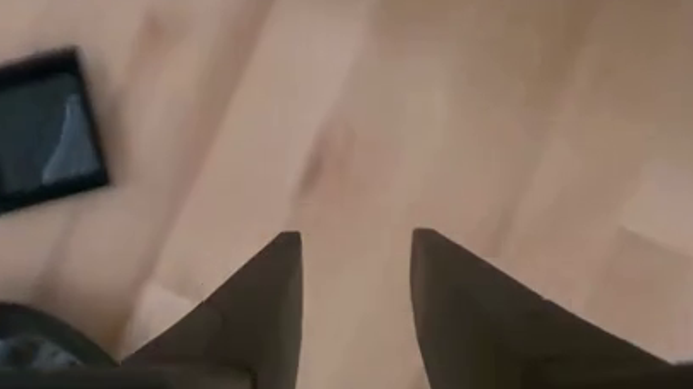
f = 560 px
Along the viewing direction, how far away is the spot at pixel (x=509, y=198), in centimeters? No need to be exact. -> 25 centimeters
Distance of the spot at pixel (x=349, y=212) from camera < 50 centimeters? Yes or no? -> Yes
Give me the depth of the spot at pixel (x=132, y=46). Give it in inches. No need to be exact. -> 9 inches
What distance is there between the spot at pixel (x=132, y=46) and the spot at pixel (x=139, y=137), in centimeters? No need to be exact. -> 4 centimeters
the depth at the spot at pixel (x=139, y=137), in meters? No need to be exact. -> 0.24 meters
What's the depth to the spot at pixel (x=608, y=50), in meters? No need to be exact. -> 0.25 meters
